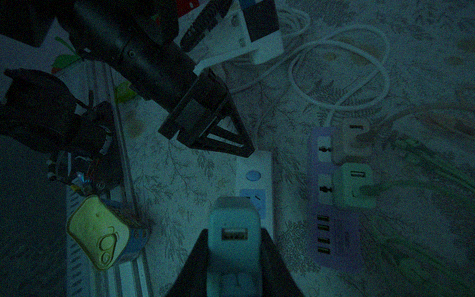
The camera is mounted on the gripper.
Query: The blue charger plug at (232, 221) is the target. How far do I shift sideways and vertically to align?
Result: right by 0.0 centimeters / up by 2.2 centimeters
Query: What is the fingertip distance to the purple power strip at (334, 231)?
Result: 15.4 centimeters
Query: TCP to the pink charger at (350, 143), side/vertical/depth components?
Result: right by 12.3 centimeters / up by 1.1 centimeters / forward by 9.1 centimeters
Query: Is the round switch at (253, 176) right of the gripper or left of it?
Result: right
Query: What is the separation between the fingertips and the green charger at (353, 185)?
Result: 13.4 centimeters
